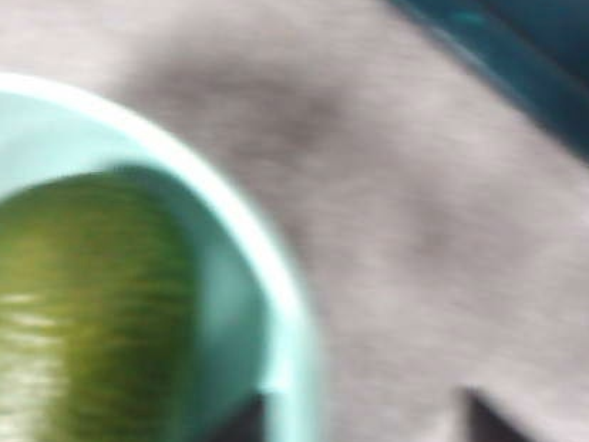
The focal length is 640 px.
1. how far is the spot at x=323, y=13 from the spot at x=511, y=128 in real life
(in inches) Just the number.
2.0
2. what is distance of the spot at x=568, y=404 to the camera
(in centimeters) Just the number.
14.4
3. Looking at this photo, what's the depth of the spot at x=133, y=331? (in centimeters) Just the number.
13.3
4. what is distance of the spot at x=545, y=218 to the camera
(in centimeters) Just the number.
14.4
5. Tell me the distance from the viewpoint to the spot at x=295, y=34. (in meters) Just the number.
0.157
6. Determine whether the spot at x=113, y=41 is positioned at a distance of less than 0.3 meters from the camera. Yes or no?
yes
